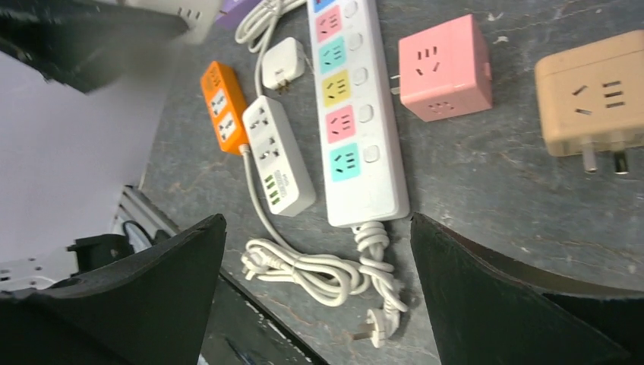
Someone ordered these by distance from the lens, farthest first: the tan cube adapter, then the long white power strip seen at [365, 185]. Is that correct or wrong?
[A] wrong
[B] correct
[A]
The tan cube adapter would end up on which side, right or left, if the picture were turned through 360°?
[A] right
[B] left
[A]
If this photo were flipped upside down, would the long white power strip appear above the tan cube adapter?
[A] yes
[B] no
[A]
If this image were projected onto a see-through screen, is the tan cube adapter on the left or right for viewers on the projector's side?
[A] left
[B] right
[B]
